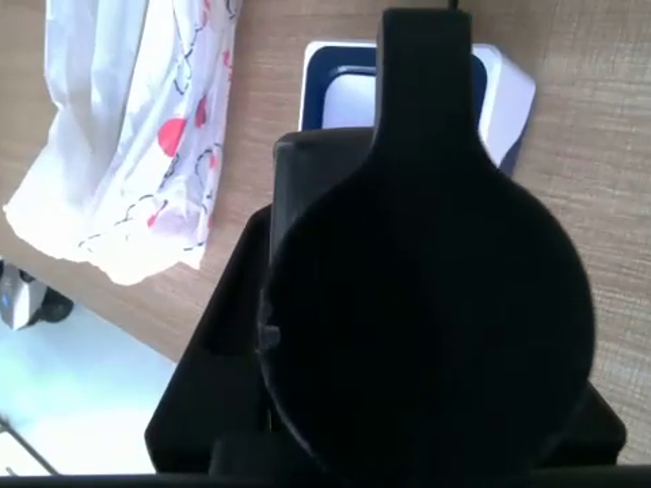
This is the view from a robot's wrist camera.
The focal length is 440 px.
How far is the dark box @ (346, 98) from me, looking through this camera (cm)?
19.9cm, roughly.
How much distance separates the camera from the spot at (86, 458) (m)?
Its depth is about 2.061m.
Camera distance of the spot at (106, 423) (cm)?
Close to 195.1cm.
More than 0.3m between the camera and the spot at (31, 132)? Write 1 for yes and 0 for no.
1
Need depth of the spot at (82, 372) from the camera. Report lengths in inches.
About 81.1in.
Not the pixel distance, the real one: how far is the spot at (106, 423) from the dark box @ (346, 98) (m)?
Close to 2.192m.
